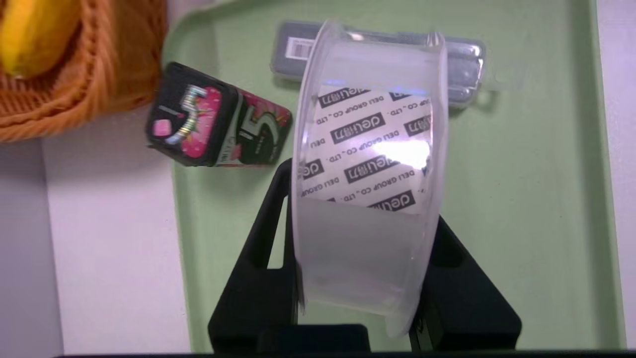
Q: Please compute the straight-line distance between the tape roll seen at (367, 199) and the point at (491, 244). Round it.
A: 14 cm
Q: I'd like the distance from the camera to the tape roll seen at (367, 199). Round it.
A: 8 cm
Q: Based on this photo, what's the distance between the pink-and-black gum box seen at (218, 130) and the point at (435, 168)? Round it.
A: 11 cm
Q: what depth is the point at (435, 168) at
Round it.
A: 8 cm
